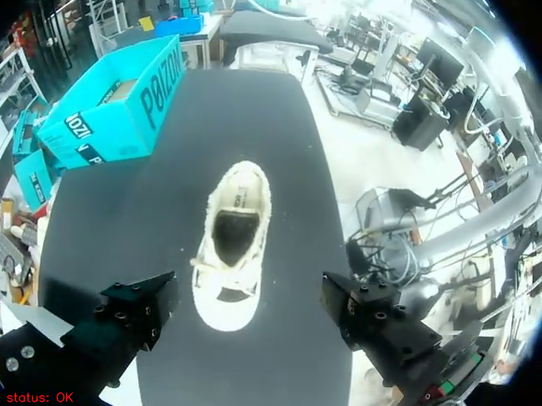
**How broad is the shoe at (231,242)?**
7.6cm.

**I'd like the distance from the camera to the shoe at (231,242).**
24.3cm.

